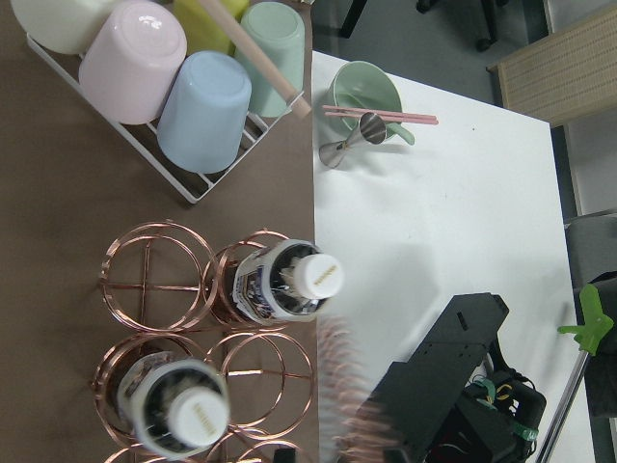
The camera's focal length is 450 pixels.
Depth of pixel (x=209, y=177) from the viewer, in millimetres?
about 501 mm

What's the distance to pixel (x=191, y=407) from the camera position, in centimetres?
about 27.8 cm

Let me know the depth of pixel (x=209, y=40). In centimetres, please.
about 40.5 cm

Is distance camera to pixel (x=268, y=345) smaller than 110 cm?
yep

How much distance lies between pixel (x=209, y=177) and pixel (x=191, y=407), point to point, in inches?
about 11.1 in

